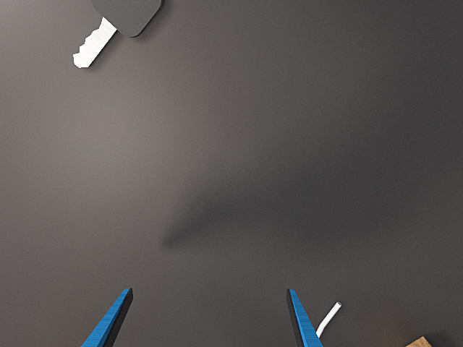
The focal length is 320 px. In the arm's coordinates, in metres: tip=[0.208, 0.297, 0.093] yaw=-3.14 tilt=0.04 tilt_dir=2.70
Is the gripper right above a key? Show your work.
Key: at (115, 21)
Where the gripper would land: (211, 253)
Offset right in the picture: about -0.041 m
Offset up in the picture: about 0.124 m
Picture right, in the arm's axes = (cos(yaw), sin(yaw)) = (cos(-3.14), sin(-3.14)) = (-1.000, -0.002)
Picture up, in the arm's axes = (-sin(yaw), cos(yaw)) = (0.002, -1.000)
Move = offset right * picture right + offset up * picture up = -0.041 * (-1.000, -0.002) + 0.124 * (0.002, -1.000) = (0.041, -0.124) m
New position = tip + move = (0.208, 0.297) + (0.041, -0.124) = (0.249, 0.173) m
Distance to move = sqrt(0.041^2 + (-0.124)^2) = 0.131 m
Lined up (within 0.02 m)? 0.131 >= 0.02, so no
